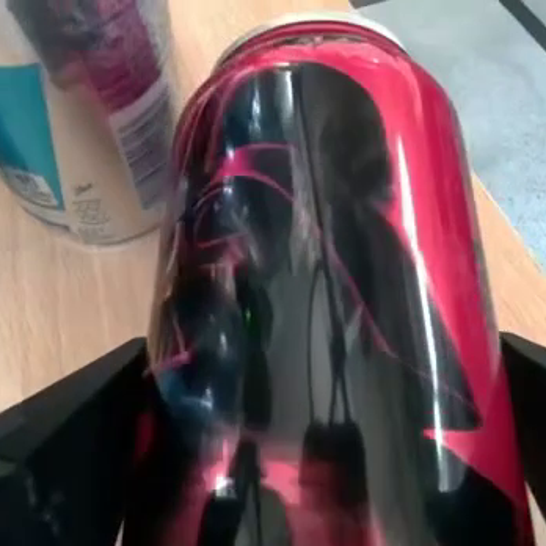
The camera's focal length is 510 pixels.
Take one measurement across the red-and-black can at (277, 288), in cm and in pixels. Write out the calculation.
Real size ≈ 5.8 cm
Edge pixels: (154, 288), (488, 288)
Apparent size = 488 − 154 = 334 px
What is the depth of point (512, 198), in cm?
132.1
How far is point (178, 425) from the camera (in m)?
0.08
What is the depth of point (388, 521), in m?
0.07
